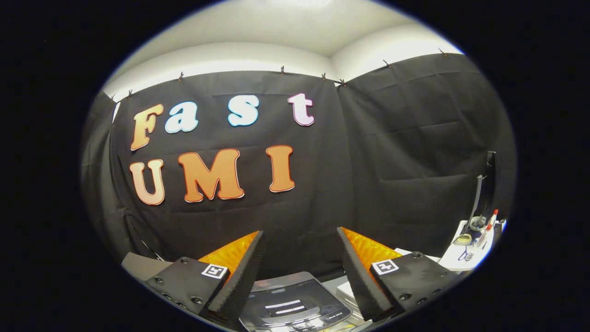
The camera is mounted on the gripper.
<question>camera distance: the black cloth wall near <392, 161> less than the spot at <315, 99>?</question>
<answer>yep</answer>
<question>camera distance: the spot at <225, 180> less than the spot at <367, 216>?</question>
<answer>yep</answer>
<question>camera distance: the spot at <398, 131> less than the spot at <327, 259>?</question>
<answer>yep</answer>
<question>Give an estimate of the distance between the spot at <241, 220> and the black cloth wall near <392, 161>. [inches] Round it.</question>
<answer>about 41 in</answer>
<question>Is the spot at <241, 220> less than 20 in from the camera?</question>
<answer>nope</answer>
